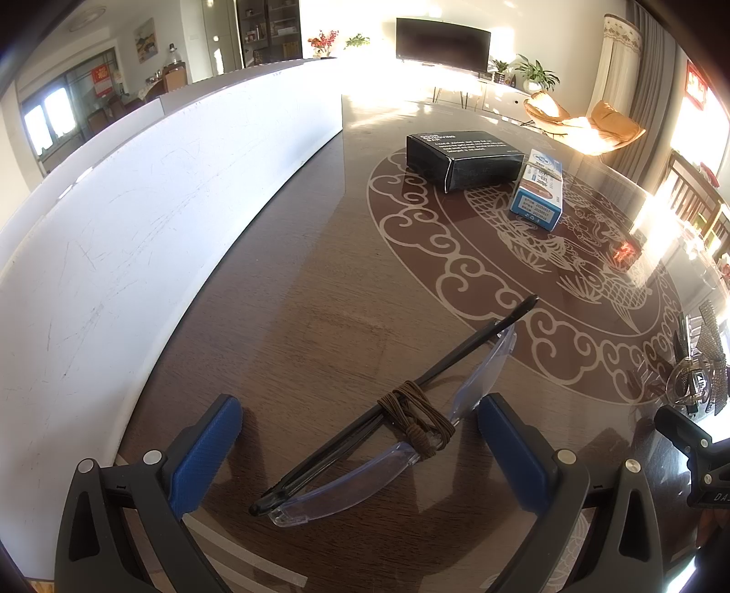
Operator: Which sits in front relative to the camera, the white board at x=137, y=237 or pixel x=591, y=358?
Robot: The white board at x=137, y=237.
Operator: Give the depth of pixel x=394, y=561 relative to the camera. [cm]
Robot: 9.1cm.
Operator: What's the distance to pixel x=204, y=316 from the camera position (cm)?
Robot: 16.4cm.
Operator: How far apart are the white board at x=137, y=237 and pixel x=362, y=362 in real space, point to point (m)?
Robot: 0.138m.
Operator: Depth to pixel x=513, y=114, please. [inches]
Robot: 72.5in.
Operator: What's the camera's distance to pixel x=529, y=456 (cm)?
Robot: 6.7cm.
